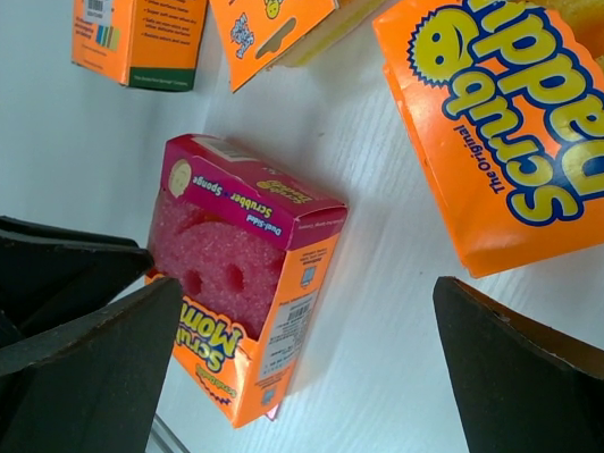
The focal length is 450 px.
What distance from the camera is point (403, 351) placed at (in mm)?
219

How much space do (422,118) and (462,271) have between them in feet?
0.25

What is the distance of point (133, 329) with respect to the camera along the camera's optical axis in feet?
0.37

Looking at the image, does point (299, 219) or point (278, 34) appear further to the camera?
point (299, 219)

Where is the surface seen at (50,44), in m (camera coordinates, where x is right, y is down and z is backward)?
(-0.225, -0.163, -0.401)

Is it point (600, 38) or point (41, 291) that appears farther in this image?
point (41, 291)

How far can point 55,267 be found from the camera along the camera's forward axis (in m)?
0.23

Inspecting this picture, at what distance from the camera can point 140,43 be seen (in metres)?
0.25

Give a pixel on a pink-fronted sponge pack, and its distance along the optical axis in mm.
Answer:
[242, 291], 227 mm

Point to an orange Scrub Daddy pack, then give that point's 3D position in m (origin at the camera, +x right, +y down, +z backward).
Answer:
(520, 143), at (0.069, -0.026, -0.137)

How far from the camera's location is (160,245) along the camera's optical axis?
0.27m

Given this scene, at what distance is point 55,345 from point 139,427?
4.0 centimetres

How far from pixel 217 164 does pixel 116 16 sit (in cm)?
10.6

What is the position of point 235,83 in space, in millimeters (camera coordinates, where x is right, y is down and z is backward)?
(-30, -65, -204)

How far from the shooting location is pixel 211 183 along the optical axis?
23.0 centimetres

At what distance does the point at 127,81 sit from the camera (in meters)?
0.26

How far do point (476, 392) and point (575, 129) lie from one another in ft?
0.27

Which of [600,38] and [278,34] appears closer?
[600,38]

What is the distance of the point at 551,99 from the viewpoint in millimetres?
131
